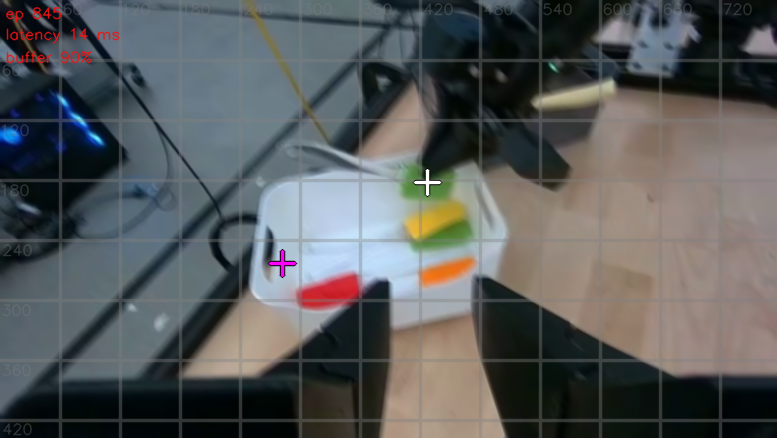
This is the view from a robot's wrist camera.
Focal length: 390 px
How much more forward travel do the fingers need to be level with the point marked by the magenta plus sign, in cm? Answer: 24.5
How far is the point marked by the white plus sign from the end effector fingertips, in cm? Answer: 27.0
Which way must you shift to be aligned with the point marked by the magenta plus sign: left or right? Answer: left
